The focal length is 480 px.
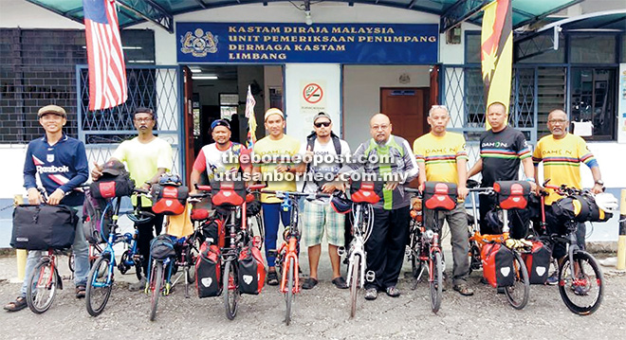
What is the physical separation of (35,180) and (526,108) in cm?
668

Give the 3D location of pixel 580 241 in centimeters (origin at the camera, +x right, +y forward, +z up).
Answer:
(238, 428, -64)

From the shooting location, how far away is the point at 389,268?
4293 mm

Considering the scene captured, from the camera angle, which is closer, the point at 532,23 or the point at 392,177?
the point at 392,177

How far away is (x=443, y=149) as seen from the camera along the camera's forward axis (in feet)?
13.9

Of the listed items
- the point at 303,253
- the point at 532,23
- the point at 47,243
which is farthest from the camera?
the point at 532,23

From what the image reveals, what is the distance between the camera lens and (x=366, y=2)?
23.3ft

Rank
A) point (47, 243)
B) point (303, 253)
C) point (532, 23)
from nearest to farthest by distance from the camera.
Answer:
point (47, 243), point (303, 253), point (532, 23)

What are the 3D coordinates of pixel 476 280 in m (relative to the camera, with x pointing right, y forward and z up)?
(1.57, 4.64, -1.07)

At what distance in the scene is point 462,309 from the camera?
397cm

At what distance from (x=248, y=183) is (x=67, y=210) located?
1.47 m

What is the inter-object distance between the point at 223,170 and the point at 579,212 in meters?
3.00

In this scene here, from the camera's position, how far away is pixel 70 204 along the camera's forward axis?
423 centimetres

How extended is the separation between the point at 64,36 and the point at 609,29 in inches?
324

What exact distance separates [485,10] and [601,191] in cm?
261

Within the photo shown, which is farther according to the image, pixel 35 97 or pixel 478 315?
pixel 35 97

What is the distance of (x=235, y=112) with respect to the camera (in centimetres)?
1420

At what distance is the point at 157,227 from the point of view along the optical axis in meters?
4.53

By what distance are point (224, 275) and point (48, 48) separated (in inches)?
215

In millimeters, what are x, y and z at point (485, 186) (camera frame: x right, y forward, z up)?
(1593, 4465, -149)

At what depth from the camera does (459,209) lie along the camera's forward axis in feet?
14.2

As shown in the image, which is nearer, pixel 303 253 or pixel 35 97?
pixel 303 253

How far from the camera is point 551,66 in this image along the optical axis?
7.43 metres
